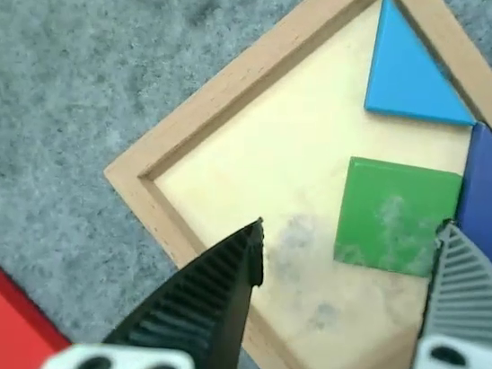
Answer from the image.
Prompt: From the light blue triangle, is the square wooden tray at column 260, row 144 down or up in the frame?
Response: down

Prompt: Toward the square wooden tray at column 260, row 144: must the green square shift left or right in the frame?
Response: left

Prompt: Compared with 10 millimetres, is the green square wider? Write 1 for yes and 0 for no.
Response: 1

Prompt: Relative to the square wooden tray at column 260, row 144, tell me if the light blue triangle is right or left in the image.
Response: right

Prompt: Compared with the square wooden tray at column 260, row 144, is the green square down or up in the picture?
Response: down

